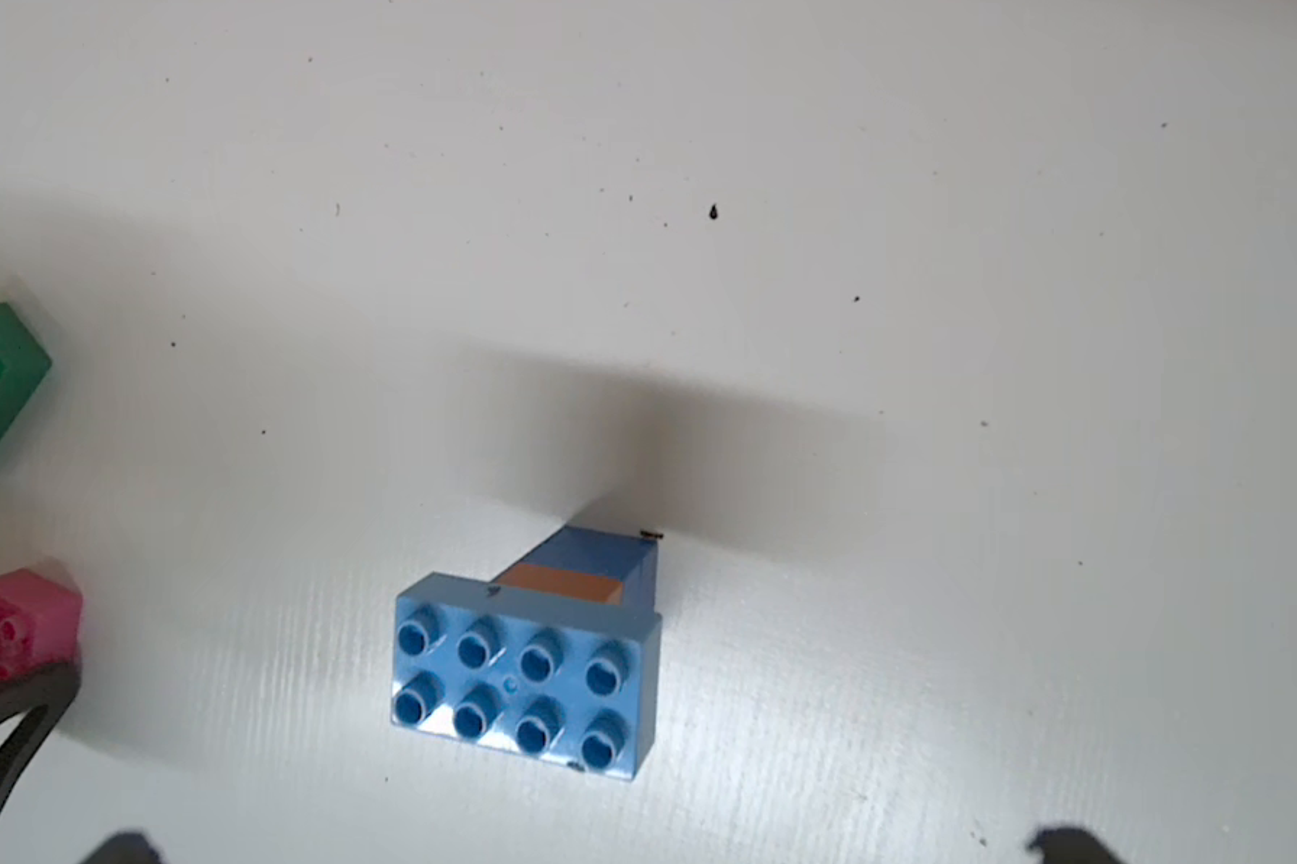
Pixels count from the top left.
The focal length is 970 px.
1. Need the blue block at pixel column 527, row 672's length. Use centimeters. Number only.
6.3
